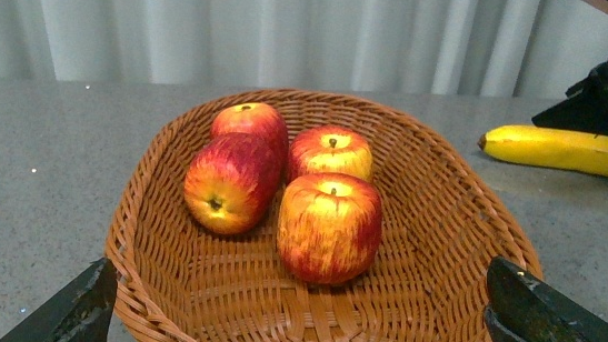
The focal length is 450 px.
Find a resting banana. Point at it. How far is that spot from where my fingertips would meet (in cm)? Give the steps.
Where the fingertips would meet: pixel (293, 265), depth ≈ 10.2 cm
Resting banana: pixel (519, 143), depth ≈ 45.1 cm
Ahead = object depth − fingertip depth = 45.1 − 10.2 = 34.9 cm
Right of the fingertips ≈ 26.3 cm
Down from the fingertips ≈ -5.0 cm
Distance = √(ahead² + right² + down²) = √(34.9² + 26.3² + (-5.0)²) = 44.0 cm
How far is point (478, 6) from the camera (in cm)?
61.6
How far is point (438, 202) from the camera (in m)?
0.322
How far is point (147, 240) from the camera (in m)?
0.266
